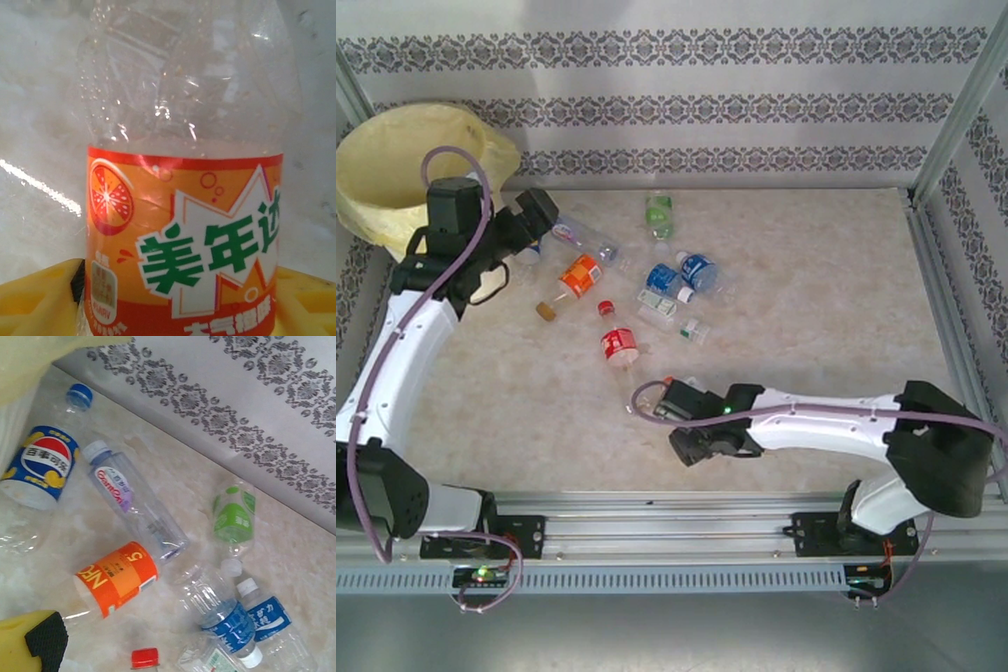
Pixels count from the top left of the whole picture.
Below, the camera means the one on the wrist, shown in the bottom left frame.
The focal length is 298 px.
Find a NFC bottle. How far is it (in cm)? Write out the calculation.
Location: (115, 577)
Opposite edges: (90, 564), (110, 614)
Span in pixels = sqrt((110 - 90)^2 + (614 - 564)^2) = 54 px
Real span: about 5.8 cm
Distance from the camera = focal length * real span / span in pixels = 298 * 5.8 / 54 = 32.0 cm
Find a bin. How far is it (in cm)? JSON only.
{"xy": [10, 366], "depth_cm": 13.5}
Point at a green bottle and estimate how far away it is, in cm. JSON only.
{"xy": [234, 517], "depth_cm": 46.0}
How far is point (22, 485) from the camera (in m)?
0.295
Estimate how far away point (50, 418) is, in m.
0.386
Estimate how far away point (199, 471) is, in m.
0.525
